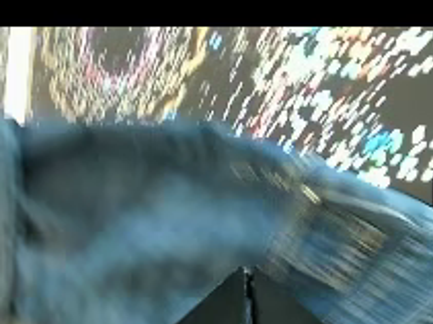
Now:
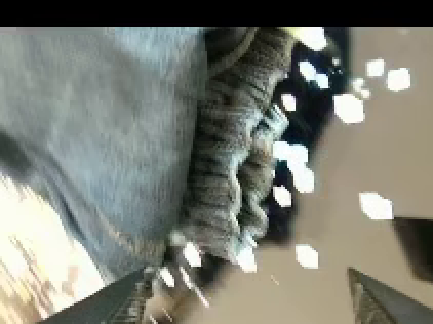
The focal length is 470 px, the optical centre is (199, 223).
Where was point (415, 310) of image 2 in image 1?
on the gripper
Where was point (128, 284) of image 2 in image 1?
on the gripper
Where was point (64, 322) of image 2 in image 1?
on the gripper
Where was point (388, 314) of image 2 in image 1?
on the gripper
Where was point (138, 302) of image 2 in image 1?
on the gripper
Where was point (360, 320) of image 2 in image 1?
on the gripper
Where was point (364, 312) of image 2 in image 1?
on the gripper
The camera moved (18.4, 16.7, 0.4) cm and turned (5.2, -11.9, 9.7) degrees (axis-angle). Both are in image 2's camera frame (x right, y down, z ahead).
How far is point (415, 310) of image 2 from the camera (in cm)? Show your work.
Match in image 1: it moves with the camera, so can't triangulate
Depth by eye ~ 12.9 cm
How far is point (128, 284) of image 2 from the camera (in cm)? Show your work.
Match in image 1: it moves with the camera, so can't triangulate
Depth by eye ~ 14.9 cm
